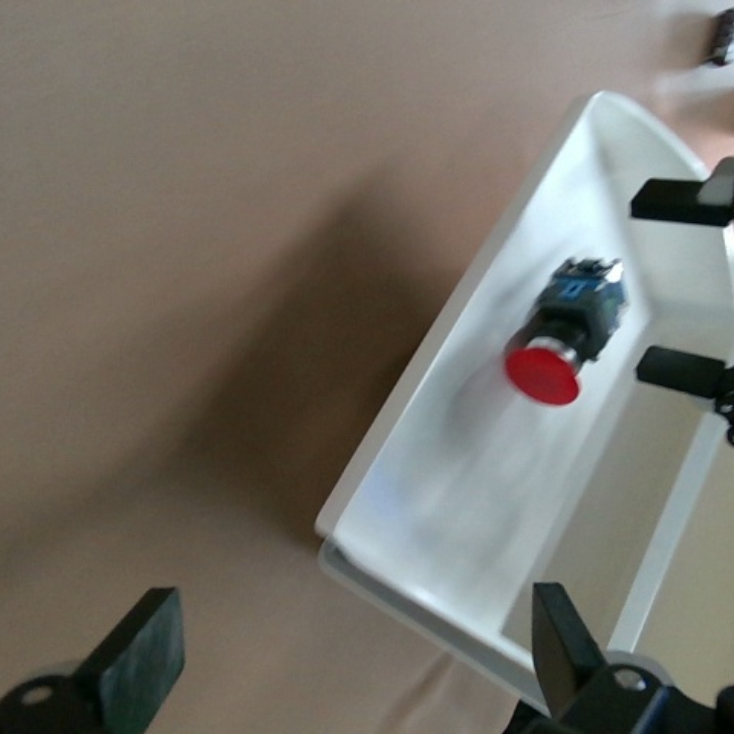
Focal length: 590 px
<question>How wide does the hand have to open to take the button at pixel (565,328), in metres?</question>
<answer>About 0.040m across.</answer>
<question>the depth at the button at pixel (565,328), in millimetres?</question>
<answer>The camera is 288mm from the button at pixel (565,328).</answer>
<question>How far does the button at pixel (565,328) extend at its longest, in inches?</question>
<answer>3.3in or so.</answer>
